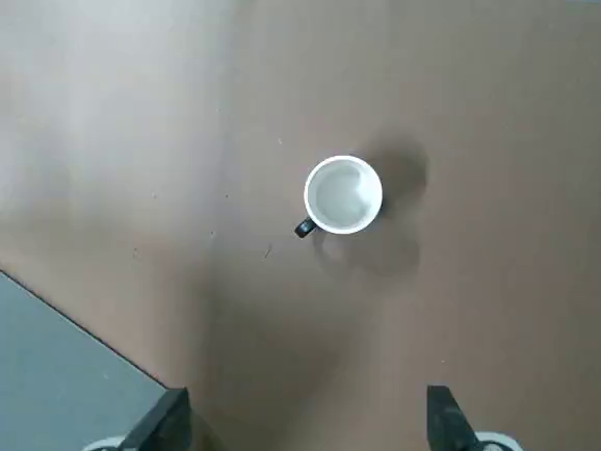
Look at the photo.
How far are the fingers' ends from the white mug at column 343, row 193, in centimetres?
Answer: 43.7
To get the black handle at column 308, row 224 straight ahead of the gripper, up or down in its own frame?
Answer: up
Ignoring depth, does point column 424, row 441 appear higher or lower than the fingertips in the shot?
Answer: lower
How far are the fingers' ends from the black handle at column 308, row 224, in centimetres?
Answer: 36.8
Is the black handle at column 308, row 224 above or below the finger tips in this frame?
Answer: above
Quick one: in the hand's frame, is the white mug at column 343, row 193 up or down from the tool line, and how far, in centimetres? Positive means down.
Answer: -8.6
